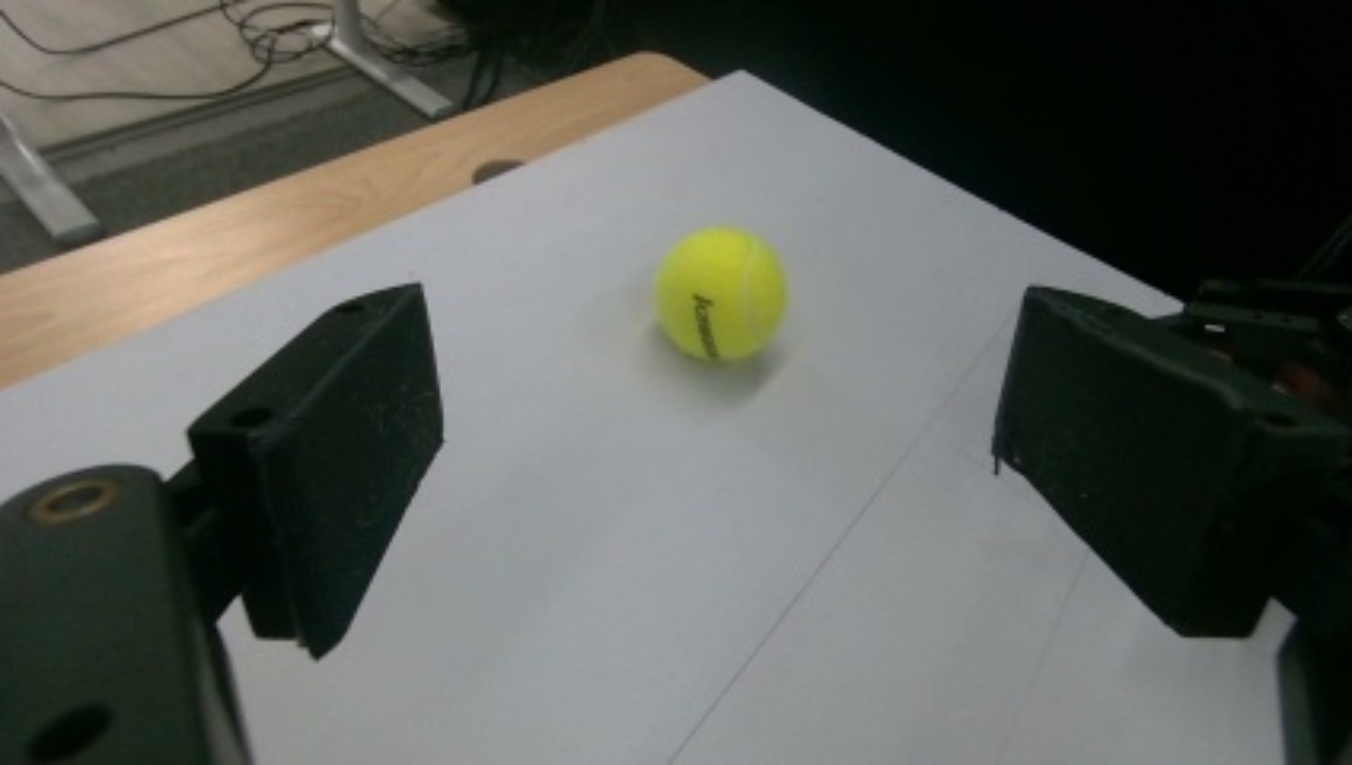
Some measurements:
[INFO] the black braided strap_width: no black braided strap in this image
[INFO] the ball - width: 2.5 inches
